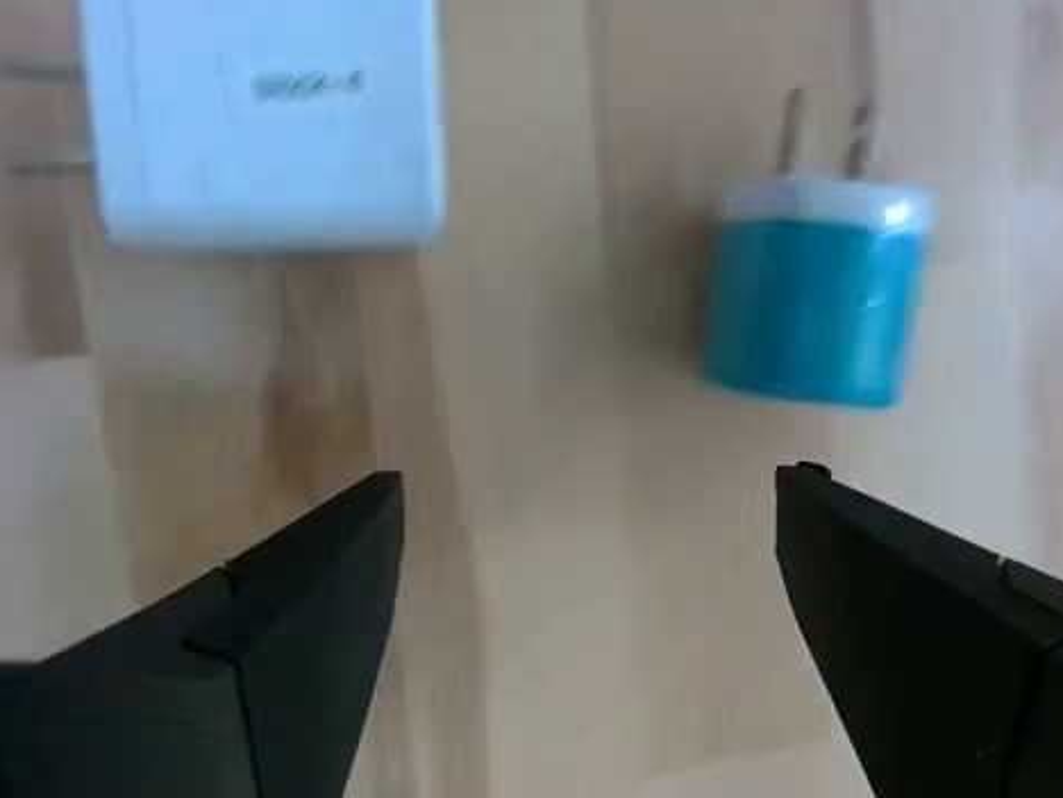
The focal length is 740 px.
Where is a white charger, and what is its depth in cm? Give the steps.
Pixel: (264, 78)
Edges: (91, 115), (439, 115)
Size in the image = 439 - 91 = 348 px
Real size ~ 4.4 cm
Distance = focal length * real size / size in the image = 740 * 4.4 / 348 = 9.4 cm
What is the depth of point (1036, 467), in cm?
16.4
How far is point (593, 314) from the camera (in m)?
0.139
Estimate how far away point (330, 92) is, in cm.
9.9
